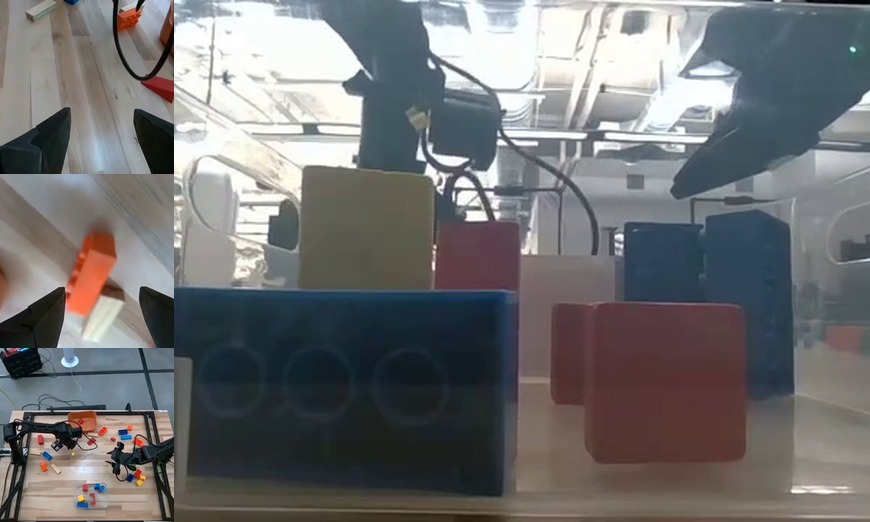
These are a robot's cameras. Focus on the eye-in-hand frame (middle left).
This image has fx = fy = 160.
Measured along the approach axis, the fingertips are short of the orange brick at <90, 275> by 10 mm.
